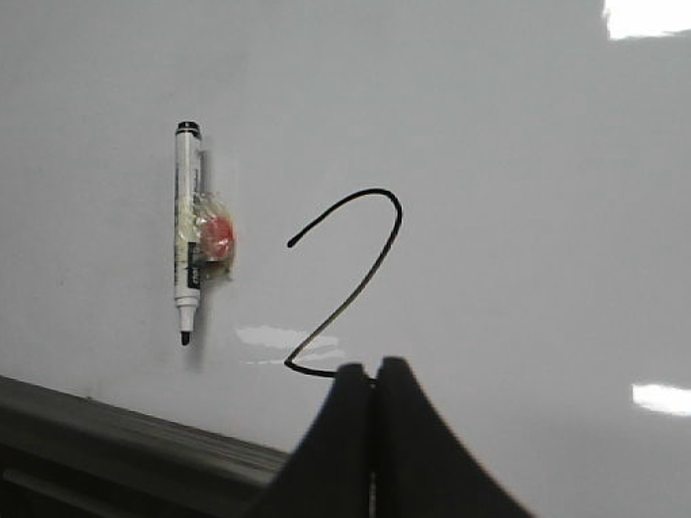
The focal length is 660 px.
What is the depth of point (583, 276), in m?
0.315
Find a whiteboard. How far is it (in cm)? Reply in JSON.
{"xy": [599, 190], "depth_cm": 32.2}
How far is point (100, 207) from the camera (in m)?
0.460
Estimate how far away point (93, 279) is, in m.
0.445
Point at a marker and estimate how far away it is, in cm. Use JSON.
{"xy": [187, 265], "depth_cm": 38.3}
